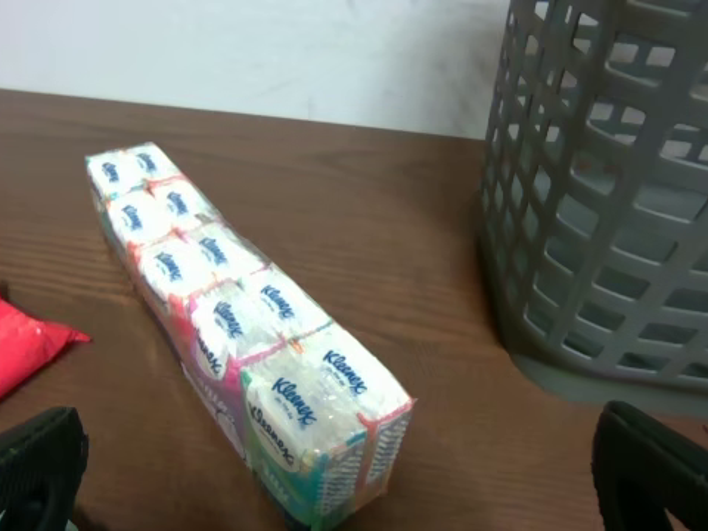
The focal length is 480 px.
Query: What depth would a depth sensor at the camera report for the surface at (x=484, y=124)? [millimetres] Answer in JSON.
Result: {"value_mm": 587}
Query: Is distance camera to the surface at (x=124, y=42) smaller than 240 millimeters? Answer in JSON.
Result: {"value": false}
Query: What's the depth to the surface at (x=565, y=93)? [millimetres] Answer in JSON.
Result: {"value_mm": 222}
